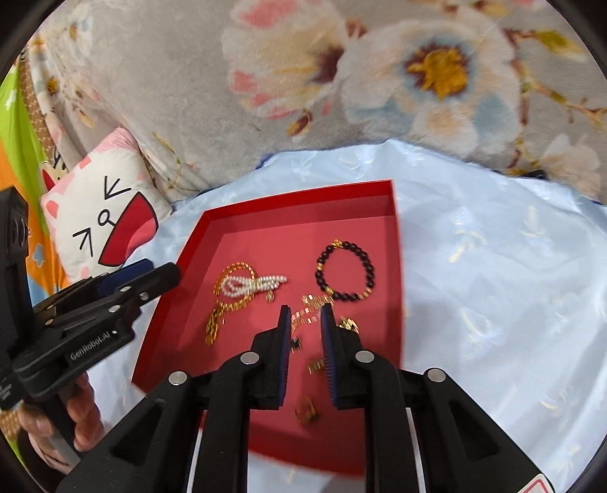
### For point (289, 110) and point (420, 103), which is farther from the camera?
point (289, 110)

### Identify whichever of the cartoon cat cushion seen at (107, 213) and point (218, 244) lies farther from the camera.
the cartoon cat cushion seen at (107, 213)

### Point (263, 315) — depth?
22.7 centimetres

